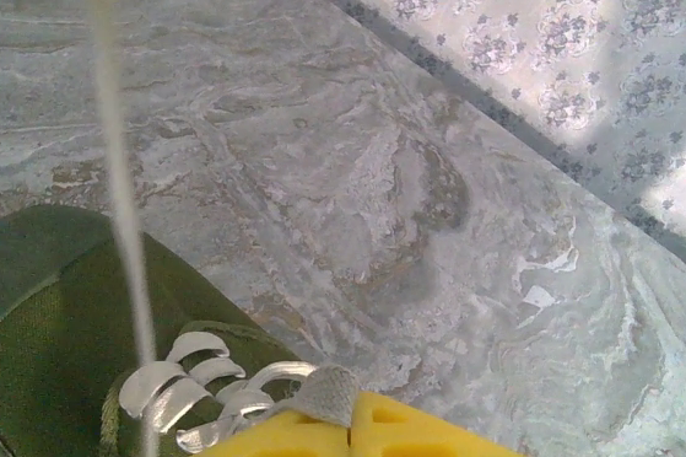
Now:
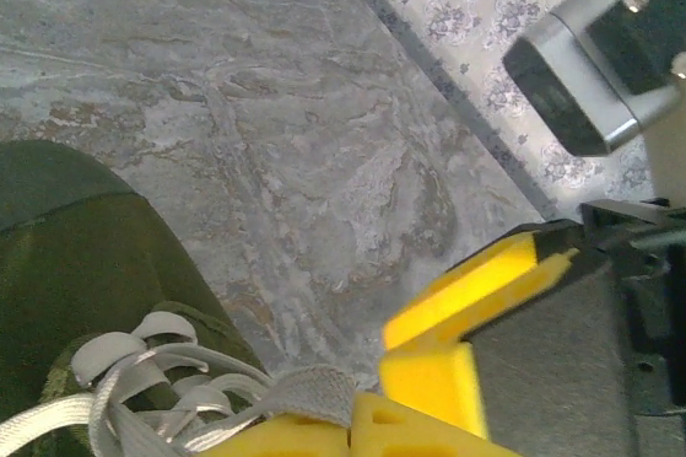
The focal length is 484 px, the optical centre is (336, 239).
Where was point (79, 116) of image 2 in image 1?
[79, 175]
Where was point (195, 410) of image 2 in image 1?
[241, 414]
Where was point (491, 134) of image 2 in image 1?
[483, 96]
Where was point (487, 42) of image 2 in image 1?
[457, 7]
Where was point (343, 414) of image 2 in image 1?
on the gripper
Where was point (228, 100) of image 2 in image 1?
[216, 126]
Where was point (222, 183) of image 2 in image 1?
[228, 205]
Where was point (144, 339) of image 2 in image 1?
[178, 362]
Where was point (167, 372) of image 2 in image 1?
[207, 386]
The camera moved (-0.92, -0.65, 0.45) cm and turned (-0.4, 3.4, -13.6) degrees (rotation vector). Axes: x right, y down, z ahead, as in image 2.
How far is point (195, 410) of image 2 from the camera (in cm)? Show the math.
In image 1: (241, 414)
Lens distortion: small
Corrected for the turn = (241, 414) rotated by (0.4, -3.4, 13.6) degrees = (172, 382)
Shift in y = 382 - 410 = -28 px
Pixels from centre = 382 - 239 = 143 px
Depth = (focal length * move down - pixels from centre * move ahead) / shift = (484 * (-0.65) - 143 * 0.45) / (-28) = (-314.6 - 64.35) / (-28) = -378.95 / (-28) = 13.5 cm
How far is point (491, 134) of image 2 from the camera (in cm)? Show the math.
In image 1: (483, 96)
Lens distortion: small
Corrected for the turn = (483, 96) rotated by (0.4, -3.4, 13.6) degrees = (482, 130)
Shift in x = 482 - 491 = -9 px, too small to triangulate
Depth by eye ≈ 62.3 cm
